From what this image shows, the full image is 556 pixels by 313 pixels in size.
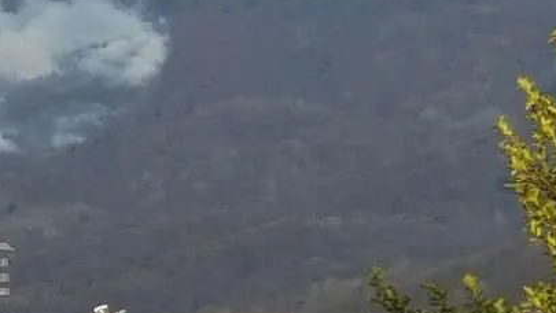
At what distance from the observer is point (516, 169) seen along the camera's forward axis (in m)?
22.5

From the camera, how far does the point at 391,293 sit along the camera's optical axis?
80.1 ft

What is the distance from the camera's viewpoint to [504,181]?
24262 millimetres

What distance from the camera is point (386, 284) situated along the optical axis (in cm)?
2466

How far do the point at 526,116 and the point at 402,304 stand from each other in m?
2.89

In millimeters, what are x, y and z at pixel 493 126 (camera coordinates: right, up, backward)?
(2621, 359, -24131)

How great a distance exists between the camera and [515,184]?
22.5 m

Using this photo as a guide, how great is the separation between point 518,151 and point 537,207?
76 centimetres

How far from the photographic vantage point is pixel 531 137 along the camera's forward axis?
23.2 meters

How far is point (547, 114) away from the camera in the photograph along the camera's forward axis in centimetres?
2259

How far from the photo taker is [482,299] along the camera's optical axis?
24090 mm

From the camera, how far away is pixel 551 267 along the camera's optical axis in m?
22.1

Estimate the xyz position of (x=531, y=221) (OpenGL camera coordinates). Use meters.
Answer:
(2.85, -0.73, -22.30)

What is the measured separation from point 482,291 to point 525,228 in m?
1.20

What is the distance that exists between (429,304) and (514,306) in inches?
73.1

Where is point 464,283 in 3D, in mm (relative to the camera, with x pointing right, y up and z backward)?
(2254, -1534, -23960)
